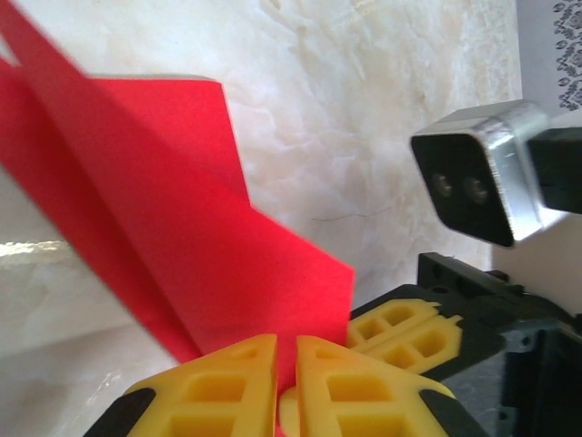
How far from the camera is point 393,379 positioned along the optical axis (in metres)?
0.068

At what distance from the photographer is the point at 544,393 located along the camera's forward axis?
0.343 ft

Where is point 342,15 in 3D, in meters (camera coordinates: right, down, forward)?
(0.031, -0.111, 0.192)

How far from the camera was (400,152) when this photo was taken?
0.233 metres

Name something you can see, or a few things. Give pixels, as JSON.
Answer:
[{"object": "red paper", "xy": [200, 228]}]

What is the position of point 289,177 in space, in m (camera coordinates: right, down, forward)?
(0.002, -0.019, 0.156)

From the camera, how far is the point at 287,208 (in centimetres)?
15.4

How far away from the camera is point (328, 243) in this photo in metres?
0.174

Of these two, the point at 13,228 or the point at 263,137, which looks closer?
the point at 13,228

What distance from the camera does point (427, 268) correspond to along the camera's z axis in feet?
0.482

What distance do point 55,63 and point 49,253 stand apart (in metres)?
0.048

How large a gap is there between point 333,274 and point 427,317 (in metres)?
0.039

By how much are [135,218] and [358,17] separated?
0.601 ft

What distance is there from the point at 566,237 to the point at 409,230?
0.124 meters

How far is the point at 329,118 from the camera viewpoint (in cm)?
17.9

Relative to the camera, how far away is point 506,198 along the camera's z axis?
9.7 centimetres

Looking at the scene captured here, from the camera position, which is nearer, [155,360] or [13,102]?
[13,102]

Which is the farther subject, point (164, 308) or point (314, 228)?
point (314, 228)
